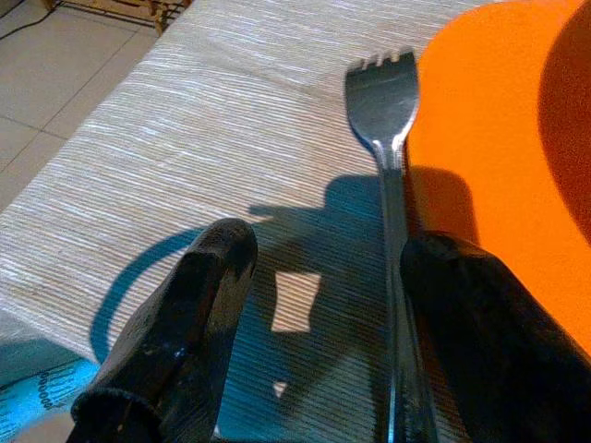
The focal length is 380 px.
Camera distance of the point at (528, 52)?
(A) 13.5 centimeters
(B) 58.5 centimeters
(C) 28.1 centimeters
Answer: A
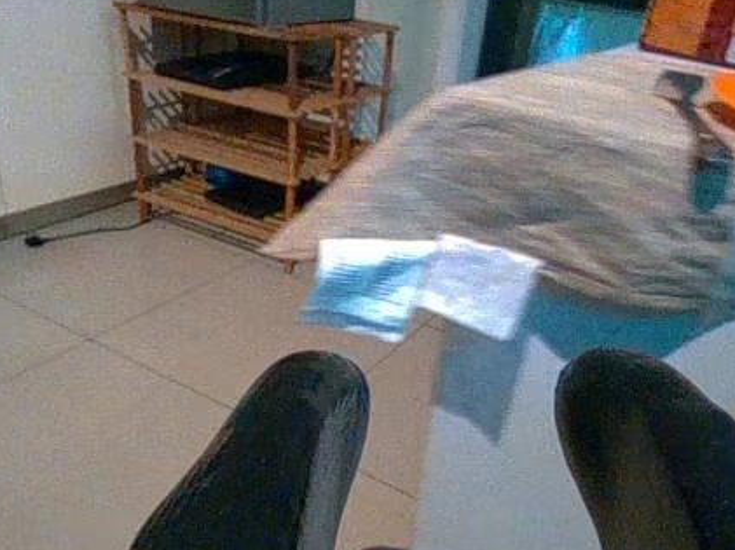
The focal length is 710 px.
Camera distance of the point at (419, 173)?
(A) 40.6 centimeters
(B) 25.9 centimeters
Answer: A
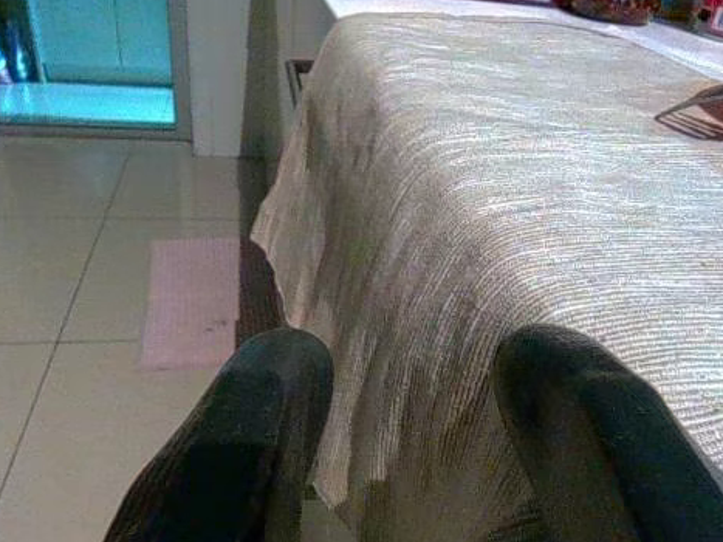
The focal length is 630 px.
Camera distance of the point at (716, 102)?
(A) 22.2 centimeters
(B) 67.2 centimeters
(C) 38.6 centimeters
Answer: A
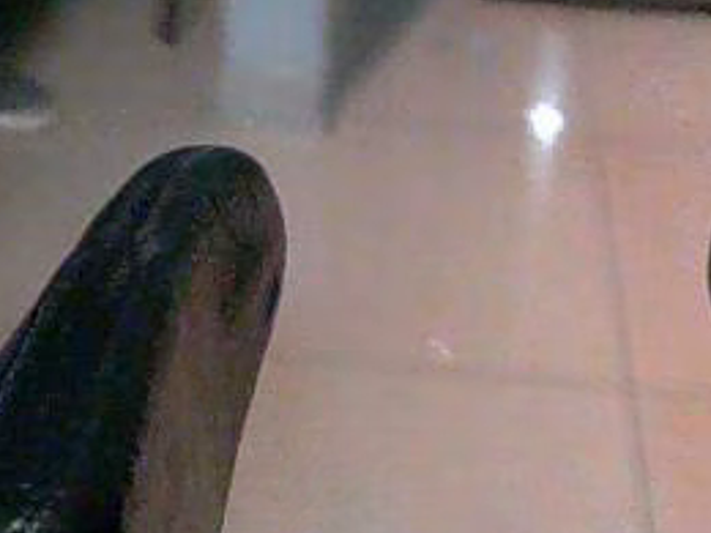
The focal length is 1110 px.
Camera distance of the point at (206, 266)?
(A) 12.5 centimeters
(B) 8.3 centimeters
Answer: B
